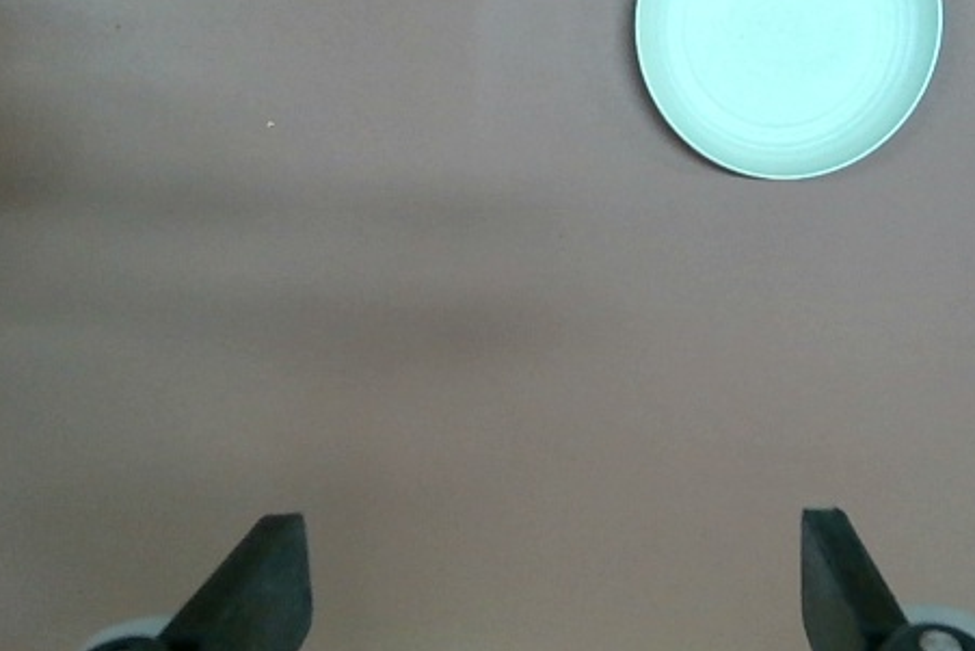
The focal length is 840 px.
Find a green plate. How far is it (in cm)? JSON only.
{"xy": [790, 22], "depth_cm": 62.4}
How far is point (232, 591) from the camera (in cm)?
12.1
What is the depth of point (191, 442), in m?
0.663
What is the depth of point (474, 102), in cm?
62.9
